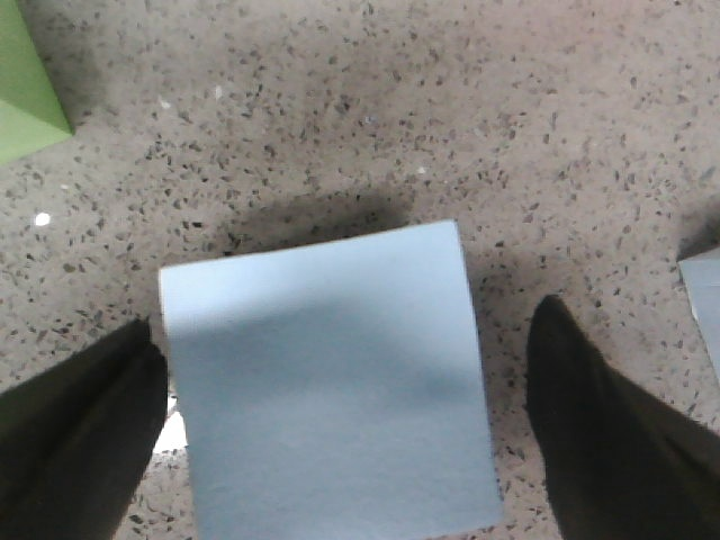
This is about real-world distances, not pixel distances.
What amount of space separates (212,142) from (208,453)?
3.67 inches

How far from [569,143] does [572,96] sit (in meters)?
0.015

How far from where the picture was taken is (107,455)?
0.081 meters

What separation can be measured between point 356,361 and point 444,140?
88 mm

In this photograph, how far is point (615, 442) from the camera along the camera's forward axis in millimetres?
78

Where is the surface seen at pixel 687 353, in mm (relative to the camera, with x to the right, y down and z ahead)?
(100, 33, 171)

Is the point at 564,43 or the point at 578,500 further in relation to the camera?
the point at 564,43

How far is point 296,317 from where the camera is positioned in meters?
0.103

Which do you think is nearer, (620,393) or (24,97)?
(620,393)

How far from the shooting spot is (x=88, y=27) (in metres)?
0.161

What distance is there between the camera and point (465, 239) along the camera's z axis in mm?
167

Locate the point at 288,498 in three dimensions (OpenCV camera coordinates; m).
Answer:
(-0.013, 0.047, 0.102)

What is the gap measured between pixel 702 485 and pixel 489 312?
10.3cm

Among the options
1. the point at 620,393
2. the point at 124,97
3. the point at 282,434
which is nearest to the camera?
the point at 620,393

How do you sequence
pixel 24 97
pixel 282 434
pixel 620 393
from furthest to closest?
1. pixel 24 97
2. pixel 282 434
3. pixel 620 393

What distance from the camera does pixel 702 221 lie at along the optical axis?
173 millimetres

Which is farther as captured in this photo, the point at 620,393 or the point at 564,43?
the point at 564,43

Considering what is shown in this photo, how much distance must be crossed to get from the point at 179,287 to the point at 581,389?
7.1 centimetres

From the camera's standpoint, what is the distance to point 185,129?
6.39 inches

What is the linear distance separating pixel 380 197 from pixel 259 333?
75mm

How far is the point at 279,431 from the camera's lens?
4.04 inches

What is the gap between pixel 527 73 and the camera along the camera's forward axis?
17.0cm

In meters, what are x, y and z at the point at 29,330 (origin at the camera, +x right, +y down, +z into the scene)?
(-0.094, 0.024, 0.157)
